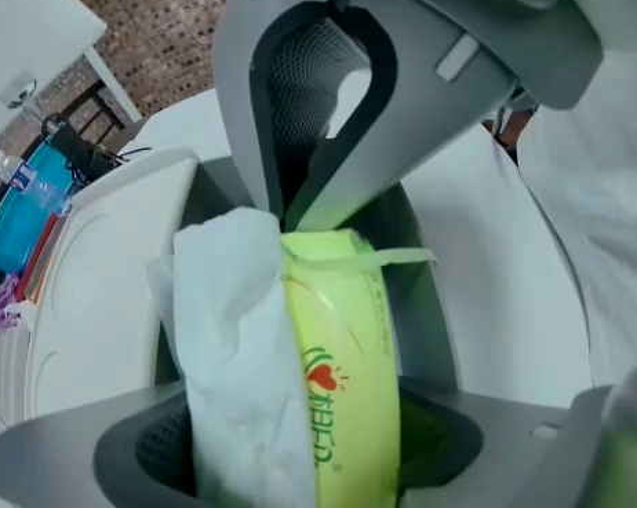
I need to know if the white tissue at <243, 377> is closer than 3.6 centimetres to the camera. No
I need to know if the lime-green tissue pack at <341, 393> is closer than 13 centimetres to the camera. Yes
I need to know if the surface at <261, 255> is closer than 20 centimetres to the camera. Yes
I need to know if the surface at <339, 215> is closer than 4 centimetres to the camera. No
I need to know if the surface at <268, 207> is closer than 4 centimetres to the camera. No
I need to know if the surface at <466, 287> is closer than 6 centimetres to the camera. No
